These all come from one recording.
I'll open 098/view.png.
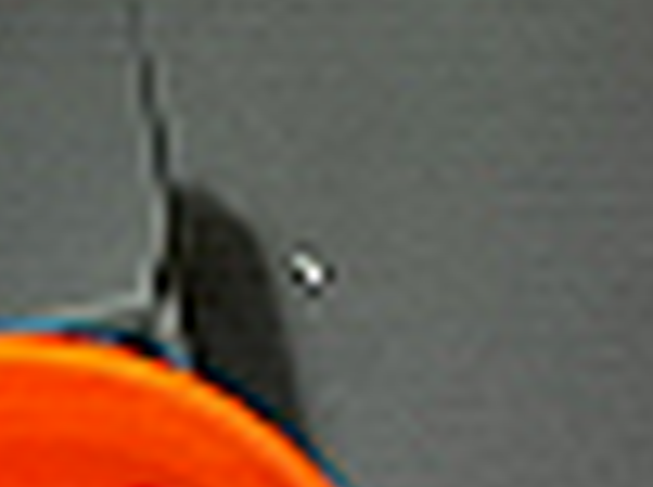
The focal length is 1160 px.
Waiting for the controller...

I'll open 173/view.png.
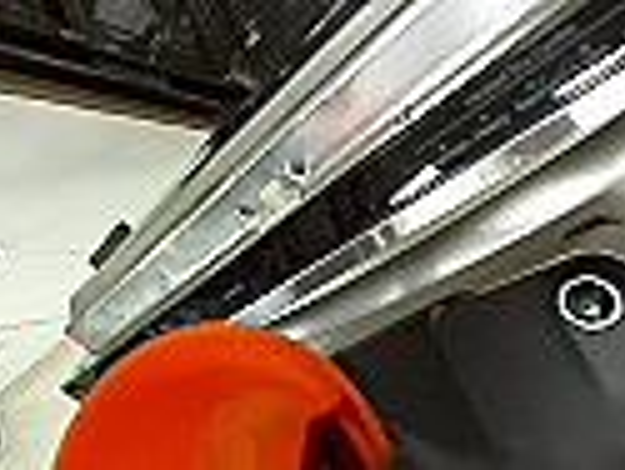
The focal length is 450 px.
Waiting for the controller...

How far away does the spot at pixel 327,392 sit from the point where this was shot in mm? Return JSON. {"value_mm": 122}
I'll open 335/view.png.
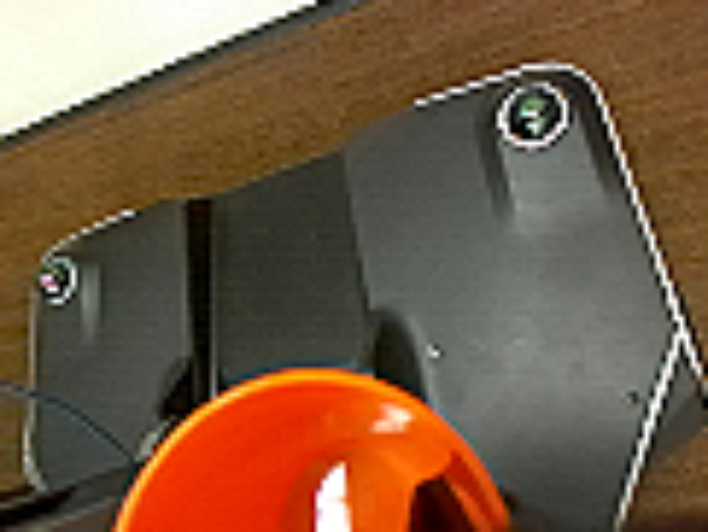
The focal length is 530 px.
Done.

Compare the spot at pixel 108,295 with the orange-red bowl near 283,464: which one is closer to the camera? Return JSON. {"value": "orange-red bowl near 283,464"}
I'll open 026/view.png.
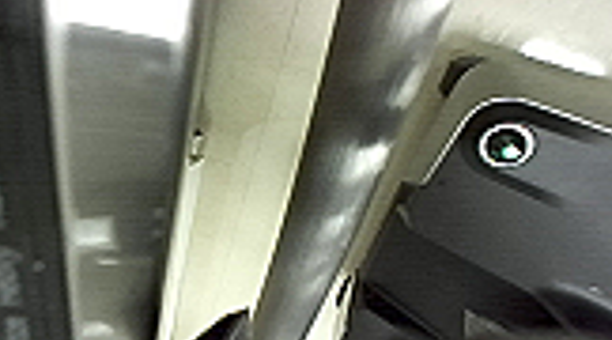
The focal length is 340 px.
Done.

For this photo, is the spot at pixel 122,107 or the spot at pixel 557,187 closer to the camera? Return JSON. {"value": "spot at pixel 122,107"}
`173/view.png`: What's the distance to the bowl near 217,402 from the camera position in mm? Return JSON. {"value_mm": 145}
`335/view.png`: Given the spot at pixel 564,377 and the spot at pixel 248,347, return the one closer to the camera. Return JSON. {"value": "spot at pixel 564,377"}
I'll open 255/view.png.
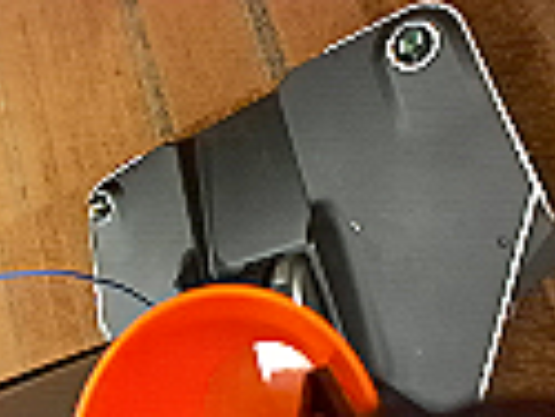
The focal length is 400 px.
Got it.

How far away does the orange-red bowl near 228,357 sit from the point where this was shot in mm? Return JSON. {"value_mm": 173}
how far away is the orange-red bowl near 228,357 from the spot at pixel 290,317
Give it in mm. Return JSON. {"value_mm": 42}
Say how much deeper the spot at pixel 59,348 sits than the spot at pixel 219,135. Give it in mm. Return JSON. {"value_mm": 551}
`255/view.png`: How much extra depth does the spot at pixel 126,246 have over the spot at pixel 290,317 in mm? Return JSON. {"value_mm": 493}
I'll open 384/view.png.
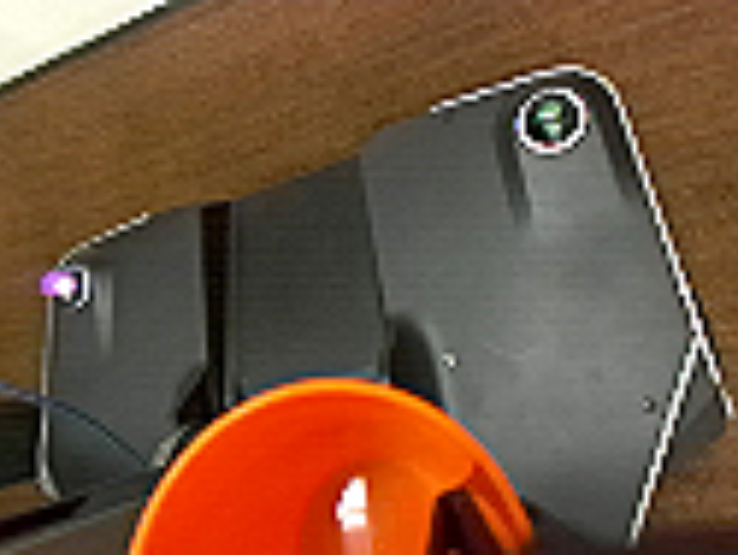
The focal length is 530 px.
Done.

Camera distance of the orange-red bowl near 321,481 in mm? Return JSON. {"value_mm": 146}
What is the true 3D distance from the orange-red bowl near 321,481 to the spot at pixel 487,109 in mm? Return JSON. {"value_mm": 397}
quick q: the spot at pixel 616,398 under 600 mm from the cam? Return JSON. {"value": true}
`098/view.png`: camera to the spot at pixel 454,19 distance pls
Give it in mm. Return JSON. {"value_mm": 436}
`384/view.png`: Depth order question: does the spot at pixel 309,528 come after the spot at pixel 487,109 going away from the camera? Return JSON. {"value": false}
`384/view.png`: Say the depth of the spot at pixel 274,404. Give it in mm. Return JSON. {"value_mm": 116}
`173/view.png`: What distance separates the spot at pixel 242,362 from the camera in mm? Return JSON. {"value_mm": 132}
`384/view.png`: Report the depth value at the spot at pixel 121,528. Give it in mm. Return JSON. {"value_mm": 261}
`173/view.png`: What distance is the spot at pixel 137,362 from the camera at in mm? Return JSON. {"value_mm": 132}
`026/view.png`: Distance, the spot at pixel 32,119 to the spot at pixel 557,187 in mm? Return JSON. {"value_mm": 481}
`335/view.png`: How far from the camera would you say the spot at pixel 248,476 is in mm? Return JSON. {"value_mm": 130}
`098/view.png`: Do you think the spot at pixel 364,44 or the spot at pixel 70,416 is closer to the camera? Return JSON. {"value": "spot at pixel 70,416"}
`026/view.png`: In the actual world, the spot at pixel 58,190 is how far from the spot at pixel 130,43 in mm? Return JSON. {"value_mm": 85}
